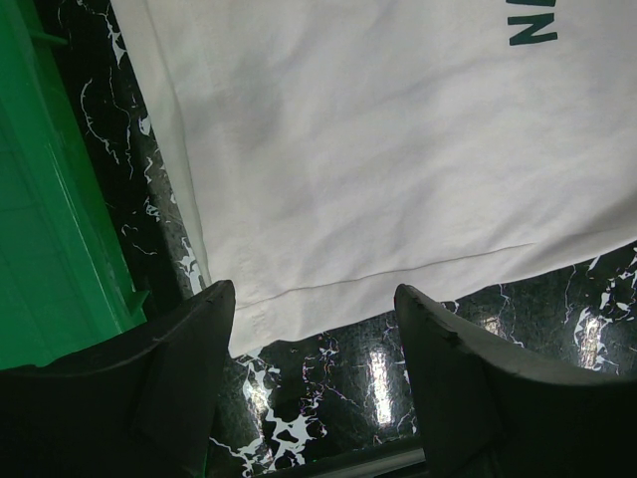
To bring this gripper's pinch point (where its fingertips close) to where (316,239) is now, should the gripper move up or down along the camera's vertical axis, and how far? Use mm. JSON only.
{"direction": "up", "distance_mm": 21}

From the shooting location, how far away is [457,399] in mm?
86

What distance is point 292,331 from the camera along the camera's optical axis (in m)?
0.241

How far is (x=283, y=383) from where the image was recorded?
266mm

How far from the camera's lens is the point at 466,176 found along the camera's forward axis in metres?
0.229

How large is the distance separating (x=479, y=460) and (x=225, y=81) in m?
0.185

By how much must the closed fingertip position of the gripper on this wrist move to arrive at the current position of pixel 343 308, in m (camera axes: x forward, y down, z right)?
(0.093, 0.021, 0.017)

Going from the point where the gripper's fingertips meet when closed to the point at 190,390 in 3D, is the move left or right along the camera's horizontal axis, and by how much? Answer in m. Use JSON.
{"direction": "left", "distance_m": 0.032}

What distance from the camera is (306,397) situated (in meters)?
0.274

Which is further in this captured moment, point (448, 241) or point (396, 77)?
point (448, 241)

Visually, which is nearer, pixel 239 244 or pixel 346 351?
pixel 239 244

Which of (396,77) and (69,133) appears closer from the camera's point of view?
(69,133)

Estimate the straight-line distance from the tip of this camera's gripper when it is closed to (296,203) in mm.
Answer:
81

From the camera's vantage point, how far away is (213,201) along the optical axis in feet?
0.684

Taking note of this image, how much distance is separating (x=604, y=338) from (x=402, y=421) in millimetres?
173

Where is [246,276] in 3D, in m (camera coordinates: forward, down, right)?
(0.226, 0.020, -0.043)

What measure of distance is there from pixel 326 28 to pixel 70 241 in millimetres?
150

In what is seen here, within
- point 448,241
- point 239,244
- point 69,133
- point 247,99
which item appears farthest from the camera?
point 448,241

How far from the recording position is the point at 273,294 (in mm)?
233

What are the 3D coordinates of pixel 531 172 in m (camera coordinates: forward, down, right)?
(0.235, -0.043, 0.129)

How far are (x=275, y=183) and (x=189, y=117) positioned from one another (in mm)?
54

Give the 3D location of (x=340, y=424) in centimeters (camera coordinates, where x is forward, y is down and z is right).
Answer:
(28.9, 13.6, 1.6)

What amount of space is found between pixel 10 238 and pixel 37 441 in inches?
7.67

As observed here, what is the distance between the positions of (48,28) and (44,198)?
0.292ft

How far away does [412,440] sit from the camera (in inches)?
12.14

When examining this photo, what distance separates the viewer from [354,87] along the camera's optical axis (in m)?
0.201

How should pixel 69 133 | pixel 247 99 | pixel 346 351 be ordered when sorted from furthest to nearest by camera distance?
pixel 346 351 > pixel 247 99 > pixel 69 133
